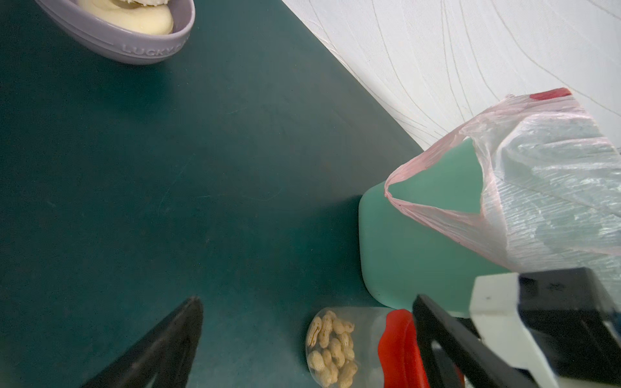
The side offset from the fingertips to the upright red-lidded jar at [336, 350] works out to 3.2cm to the right.
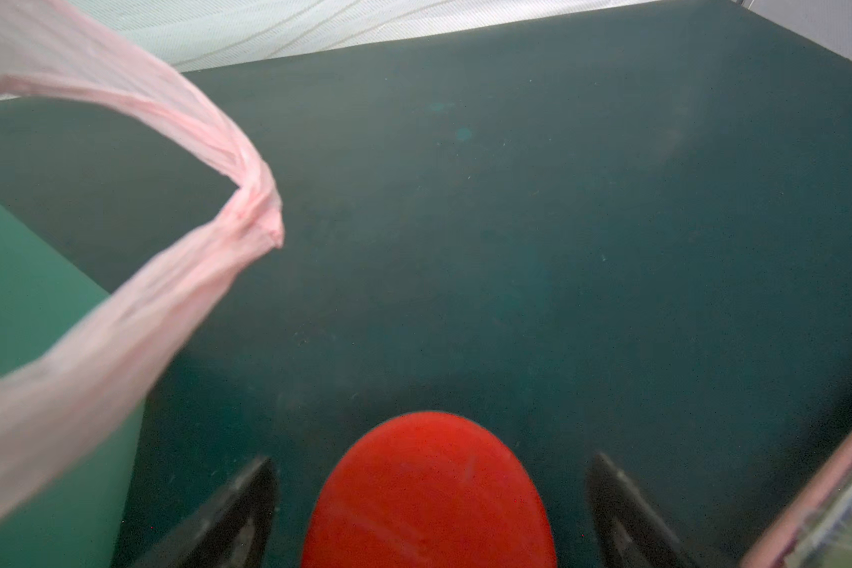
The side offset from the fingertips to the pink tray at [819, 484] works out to 11.7cm to the right.
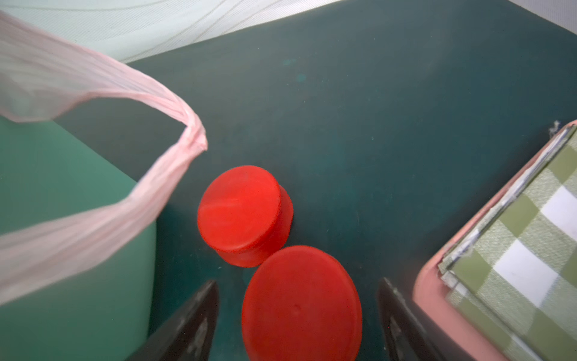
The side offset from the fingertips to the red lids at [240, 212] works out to 3.8cm to the left.
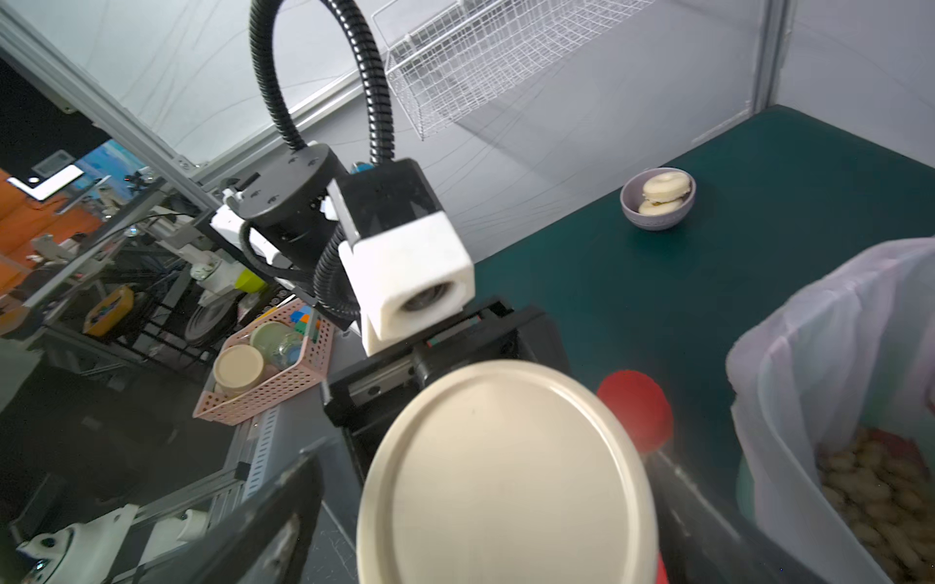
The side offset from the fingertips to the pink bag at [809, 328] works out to 19.4cm to the right.
